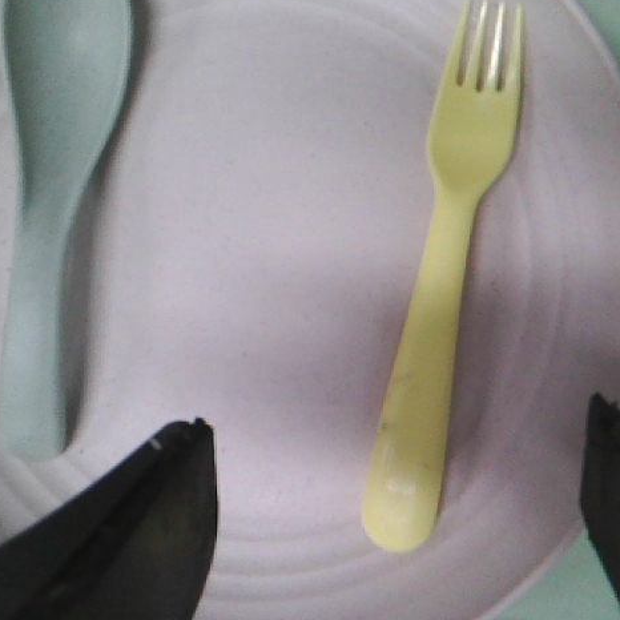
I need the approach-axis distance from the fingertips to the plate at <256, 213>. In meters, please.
0.097m.
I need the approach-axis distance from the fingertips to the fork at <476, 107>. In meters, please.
0.100m.
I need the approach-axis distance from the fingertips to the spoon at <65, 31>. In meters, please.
0.118m.
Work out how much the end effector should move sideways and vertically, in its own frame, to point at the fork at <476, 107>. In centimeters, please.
Right 2.4cm and up 5.2cm.
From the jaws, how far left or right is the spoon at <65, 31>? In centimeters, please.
Left 10.1cm.
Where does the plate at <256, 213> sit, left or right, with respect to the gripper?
Left.
